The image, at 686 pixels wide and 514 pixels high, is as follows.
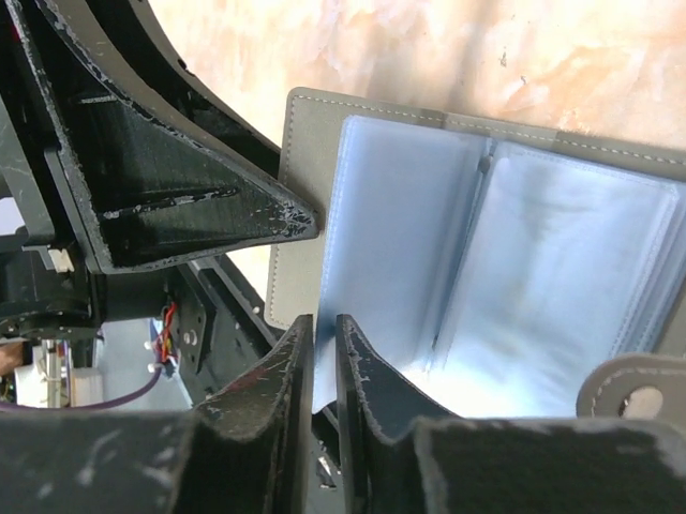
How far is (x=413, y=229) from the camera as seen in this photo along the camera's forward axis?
147 mm

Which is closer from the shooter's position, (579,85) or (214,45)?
(579,85)

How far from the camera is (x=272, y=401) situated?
80 mm

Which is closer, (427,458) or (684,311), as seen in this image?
(427,458)

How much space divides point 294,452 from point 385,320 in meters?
0.090

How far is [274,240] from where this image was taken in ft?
0.580

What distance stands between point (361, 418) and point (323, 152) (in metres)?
0.102

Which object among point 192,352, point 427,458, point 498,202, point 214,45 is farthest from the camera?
point 192,352

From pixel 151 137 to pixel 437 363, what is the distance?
13.0 centimetres

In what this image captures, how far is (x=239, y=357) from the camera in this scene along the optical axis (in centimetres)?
34.5

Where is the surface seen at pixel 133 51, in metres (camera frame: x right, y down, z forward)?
(-0.081, -0.079, 0.178)

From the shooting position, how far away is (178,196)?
16.9 cm

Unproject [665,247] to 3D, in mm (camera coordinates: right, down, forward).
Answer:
(80, -2, 114)

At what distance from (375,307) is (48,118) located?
0.404 ft

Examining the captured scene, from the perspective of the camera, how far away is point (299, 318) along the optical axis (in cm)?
13.6

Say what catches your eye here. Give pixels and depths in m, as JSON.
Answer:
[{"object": "flat grey folding card holder", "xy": [307, 182], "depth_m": 0.165}]

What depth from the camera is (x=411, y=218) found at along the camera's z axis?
0.144m

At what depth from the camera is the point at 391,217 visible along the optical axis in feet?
0.458
